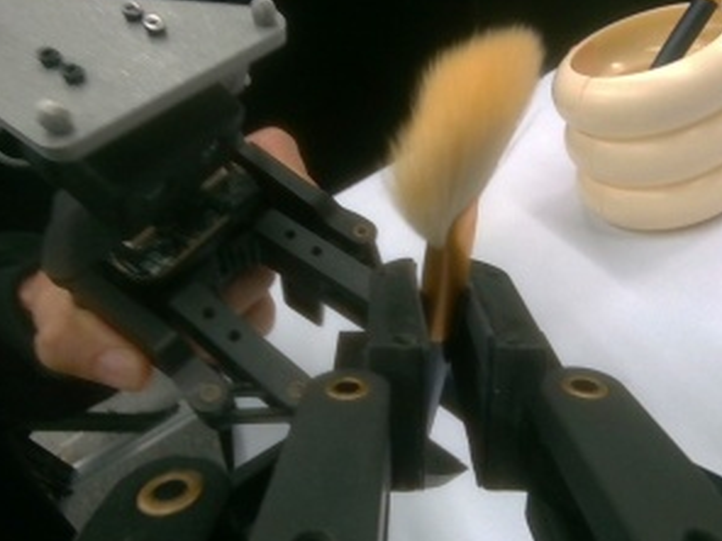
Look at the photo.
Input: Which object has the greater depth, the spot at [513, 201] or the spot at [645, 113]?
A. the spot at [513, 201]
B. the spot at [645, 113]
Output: A
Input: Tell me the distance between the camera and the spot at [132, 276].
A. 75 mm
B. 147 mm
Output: B
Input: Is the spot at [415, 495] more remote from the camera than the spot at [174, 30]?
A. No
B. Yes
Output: B
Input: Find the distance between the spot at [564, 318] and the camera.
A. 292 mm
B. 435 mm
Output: A
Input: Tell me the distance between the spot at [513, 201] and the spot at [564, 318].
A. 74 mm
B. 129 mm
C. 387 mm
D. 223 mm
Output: B
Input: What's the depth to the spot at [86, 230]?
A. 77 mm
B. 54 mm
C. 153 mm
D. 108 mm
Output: C
